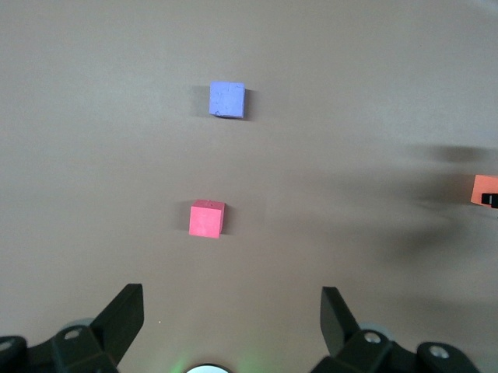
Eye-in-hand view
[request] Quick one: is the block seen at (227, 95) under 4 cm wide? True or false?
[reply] false
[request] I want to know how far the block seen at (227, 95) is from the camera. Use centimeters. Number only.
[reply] 55
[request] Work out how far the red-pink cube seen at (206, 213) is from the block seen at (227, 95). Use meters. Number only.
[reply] 0.22
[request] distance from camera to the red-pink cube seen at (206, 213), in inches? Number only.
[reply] 23
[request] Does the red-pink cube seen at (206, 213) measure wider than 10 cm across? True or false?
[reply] false
